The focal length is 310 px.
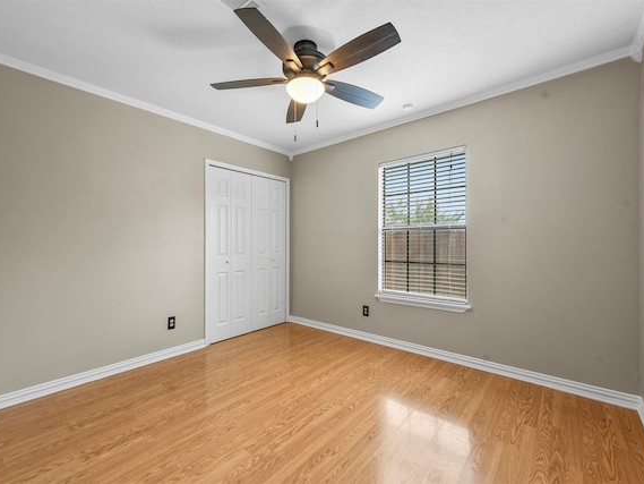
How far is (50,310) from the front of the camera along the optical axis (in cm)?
241

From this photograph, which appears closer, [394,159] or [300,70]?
[300,70]

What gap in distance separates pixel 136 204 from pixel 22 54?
4.34 ft

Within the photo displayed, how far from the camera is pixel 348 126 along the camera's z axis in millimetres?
3670

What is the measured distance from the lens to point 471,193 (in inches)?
119

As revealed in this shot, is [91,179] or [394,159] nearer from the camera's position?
[91,179]

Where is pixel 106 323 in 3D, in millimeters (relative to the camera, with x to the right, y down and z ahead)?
(-1972, 745, 2729)

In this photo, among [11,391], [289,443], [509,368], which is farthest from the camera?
[509,368]

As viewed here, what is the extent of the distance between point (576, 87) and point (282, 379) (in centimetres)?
339

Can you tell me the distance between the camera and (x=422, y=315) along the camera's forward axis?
332 centimetres

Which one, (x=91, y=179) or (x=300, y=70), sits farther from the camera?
(x=91, y=179)

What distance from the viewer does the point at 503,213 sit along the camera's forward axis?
283cm

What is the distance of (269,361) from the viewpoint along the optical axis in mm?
3095

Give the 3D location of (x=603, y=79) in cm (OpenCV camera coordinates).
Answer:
(212, -122, 239)

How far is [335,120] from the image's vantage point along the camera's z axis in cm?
349

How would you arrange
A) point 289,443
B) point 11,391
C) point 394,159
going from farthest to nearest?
1. point 394,159
2. point 11,391
3. point 289,443

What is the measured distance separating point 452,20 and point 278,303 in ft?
12.1

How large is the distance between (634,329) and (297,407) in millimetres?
2498

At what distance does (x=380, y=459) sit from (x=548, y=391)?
168 centimetres

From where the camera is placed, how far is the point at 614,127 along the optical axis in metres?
2.35

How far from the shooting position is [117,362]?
110 inches

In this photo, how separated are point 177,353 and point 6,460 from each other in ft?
5.23

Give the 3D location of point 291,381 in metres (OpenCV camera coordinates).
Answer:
(-0.27, 1.21, 2.66)
